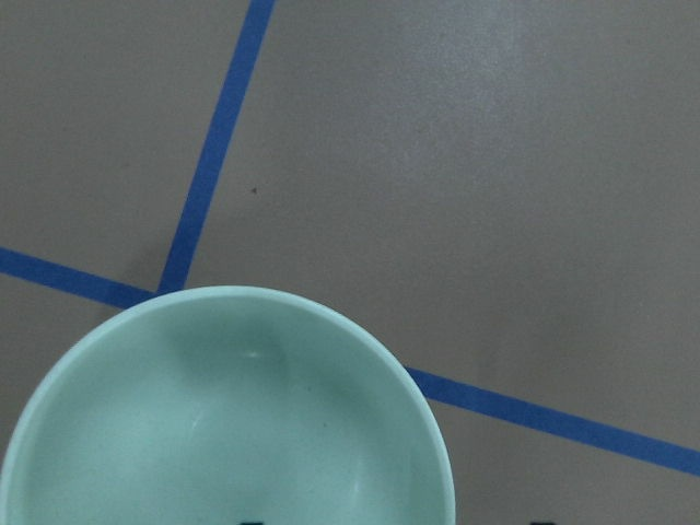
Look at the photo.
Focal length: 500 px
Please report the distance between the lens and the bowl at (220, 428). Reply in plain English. Roughly 194 millimetres.
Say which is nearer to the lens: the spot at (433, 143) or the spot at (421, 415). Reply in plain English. The spot at (421, 415) is closer.
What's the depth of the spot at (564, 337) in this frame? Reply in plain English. Maybe 211 millimetres.
